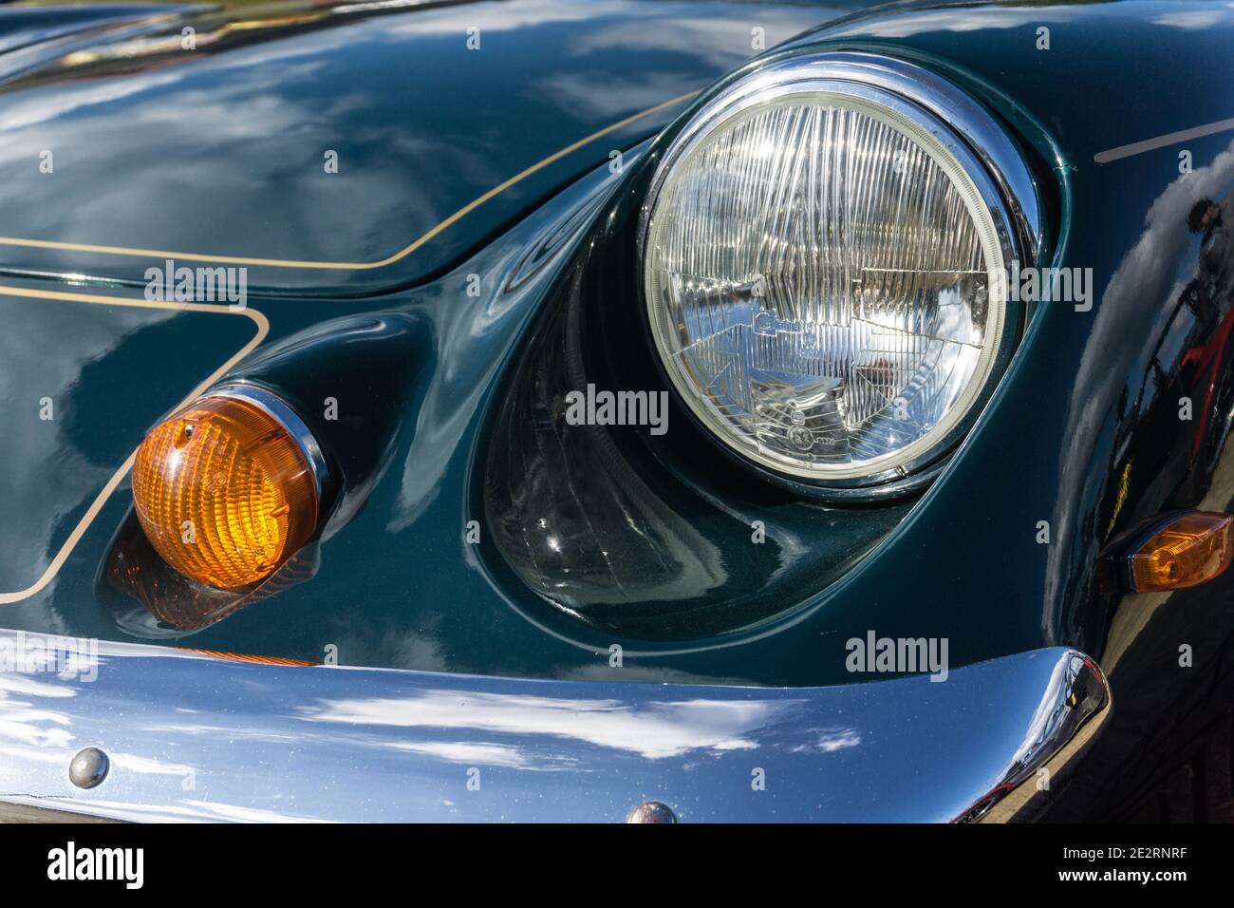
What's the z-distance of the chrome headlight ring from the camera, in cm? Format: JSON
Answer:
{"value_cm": 80.0}
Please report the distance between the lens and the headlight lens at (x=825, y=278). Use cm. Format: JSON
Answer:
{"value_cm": 83.5}
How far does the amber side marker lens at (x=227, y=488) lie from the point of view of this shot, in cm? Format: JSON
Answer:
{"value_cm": 85.9}
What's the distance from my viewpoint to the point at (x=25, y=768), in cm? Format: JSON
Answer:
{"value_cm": 83.3}
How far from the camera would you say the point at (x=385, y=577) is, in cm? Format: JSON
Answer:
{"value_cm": 87.0}
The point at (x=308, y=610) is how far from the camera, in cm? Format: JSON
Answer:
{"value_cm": 86.8}
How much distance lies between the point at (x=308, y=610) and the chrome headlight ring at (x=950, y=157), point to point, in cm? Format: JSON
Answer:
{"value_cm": 33.7}
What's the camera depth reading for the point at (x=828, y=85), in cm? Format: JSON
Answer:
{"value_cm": 81.6}
